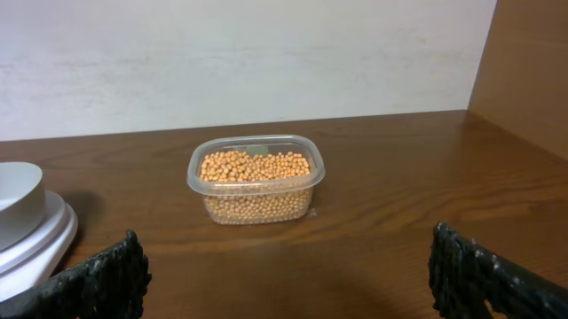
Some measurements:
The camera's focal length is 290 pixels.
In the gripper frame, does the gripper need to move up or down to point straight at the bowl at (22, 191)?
Down.
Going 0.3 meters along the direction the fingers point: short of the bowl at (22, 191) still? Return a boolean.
False
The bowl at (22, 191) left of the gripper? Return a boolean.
True
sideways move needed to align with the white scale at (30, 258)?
Left 0.245 meters.
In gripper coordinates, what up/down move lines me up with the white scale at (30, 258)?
Down 0.134 meters.
